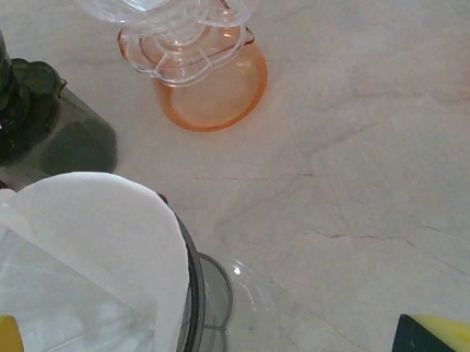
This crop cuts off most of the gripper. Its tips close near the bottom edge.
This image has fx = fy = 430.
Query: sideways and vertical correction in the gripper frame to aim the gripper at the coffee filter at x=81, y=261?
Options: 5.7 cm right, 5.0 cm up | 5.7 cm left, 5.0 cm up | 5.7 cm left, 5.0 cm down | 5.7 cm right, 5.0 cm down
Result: 5.7 cm left, 5.0 cm down
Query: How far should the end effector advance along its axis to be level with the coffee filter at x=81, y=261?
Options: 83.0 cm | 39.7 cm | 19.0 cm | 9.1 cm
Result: 9.1 cm
